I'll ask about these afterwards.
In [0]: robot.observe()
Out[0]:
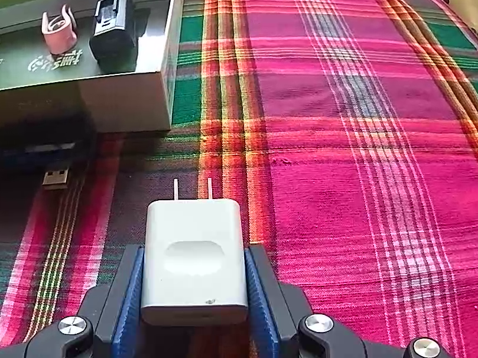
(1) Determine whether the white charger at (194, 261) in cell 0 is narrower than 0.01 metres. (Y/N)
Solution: N
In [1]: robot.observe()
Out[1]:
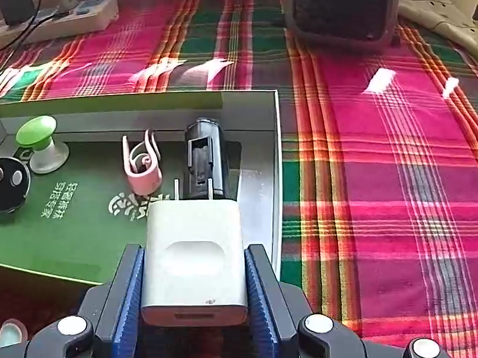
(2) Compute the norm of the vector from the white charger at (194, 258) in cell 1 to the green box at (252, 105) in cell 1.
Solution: Roughly 0.157 metres
